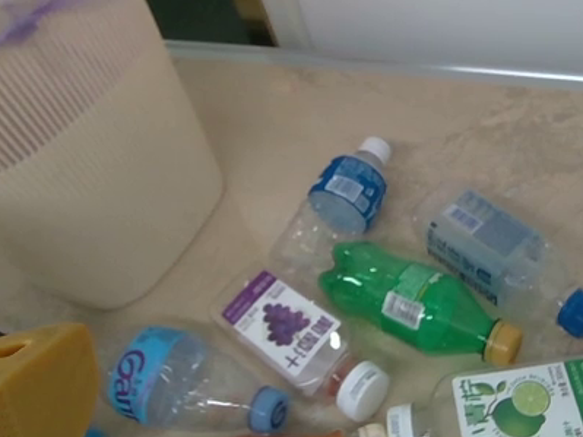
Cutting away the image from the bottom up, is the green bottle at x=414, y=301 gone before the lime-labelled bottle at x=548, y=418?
No
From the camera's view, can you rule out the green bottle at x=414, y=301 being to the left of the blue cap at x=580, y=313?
No
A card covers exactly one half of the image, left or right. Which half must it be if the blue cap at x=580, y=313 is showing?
Left
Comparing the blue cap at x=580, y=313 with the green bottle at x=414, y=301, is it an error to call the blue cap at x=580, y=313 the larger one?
Yes
